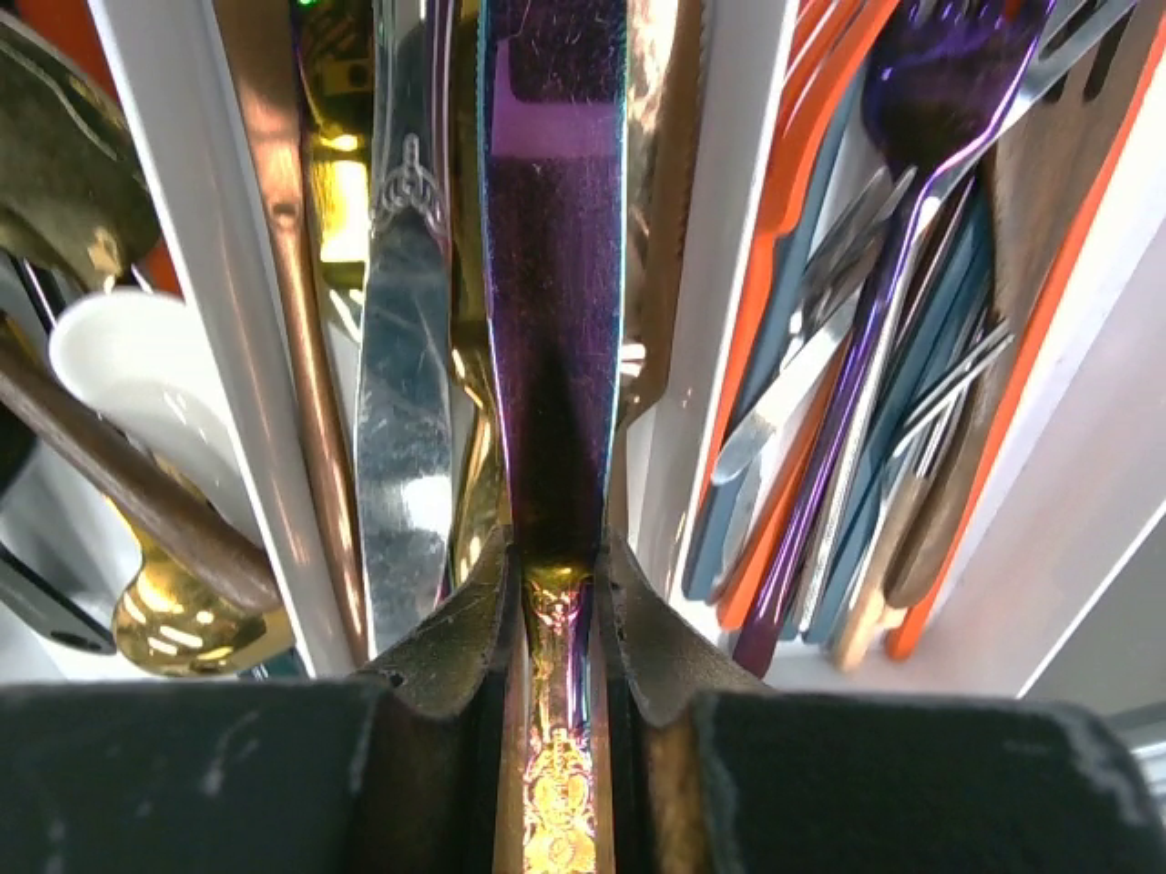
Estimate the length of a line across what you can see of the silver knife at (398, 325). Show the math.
Actual size ≈ 1.5 cm
Opposite edges: (363, 325), (447, 325)
Apparent size = 447 - 363 = 84 px
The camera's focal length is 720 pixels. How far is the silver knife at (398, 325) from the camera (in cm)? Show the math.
Depth = focal length * actual size / apparent size = 720 * 1.5 / 84 = 12.9 cm
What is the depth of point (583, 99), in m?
0.078
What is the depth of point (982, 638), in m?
0.206
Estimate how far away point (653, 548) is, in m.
0.171
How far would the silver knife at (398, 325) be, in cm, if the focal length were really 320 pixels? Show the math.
Depth = focal length * actual size / apparent size = 320 * 1.5 / 84 = 5.7 cm
